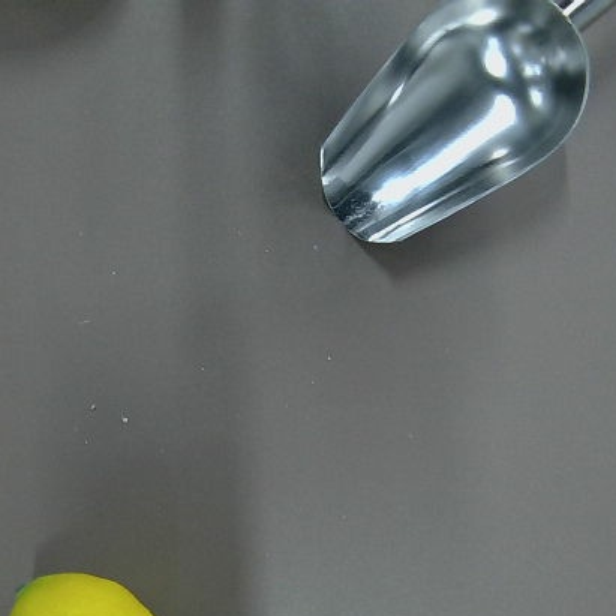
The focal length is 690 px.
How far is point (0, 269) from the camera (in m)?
0.394
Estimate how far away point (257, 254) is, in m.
0.388
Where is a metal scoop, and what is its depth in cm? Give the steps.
Position in the image: (456, 120)
Edges: (401, 44), (537, 164)
Size in pixels = √((537 - 401)² + (164 - 44)²) = 181 px
Real size ≈ 9.5 cm
Depth = focal length × real size / size in pixels = 690 × 9.5 / 181 = 36.2 cm
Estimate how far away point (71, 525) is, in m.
0.381
